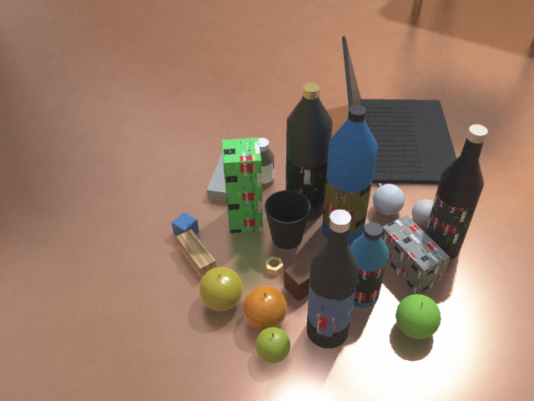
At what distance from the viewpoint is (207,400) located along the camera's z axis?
93.3 cm

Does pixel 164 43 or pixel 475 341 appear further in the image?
pixel 164 43

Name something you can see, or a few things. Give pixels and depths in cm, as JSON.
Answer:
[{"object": "block", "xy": [195, 252], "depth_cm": 110.8}, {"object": "box", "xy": [414, 255], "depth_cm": 104.2}]

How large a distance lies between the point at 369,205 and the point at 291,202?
193 mm

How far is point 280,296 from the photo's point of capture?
39.42 inches

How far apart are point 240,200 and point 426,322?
1.374 feet

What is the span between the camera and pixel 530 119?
1.449 m

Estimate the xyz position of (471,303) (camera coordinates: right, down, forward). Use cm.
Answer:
(38.4, 19.4, 105.8)

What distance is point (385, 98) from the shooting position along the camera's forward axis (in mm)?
1521

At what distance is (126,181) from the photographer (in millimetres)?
1305

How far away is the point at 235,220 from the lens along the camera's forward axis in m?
1.162

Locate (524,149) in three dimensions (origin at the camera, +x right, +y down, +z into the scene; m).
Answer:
(0.624, -0.122, 1.364)

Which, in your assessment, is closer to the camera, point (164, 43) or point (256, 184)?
point (256, 184)

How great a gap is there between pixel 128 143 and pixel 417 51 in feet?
2.942

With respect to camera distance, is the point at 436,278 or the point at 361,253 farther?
the point at 436,278

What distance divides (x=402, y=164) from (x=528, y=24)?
0.844 meters

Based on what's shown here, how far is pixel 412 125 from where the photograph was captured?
4.643 ft

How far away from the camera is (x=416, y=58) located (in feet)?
5.435
